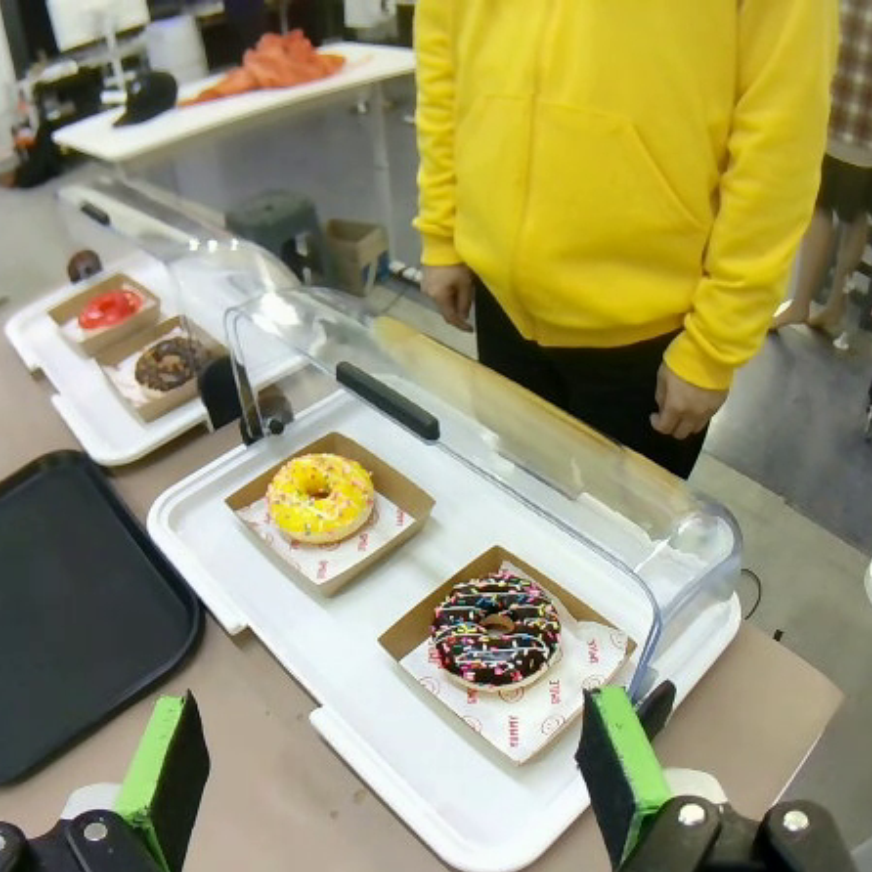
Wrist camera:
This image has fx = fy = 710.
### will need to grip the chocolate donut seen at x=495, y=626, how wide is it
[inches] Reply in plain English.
About 3.5 in, judging by the image.

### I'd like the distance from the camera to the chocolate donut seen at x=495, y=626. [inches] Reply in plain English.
I'd estimate 19.4 in.

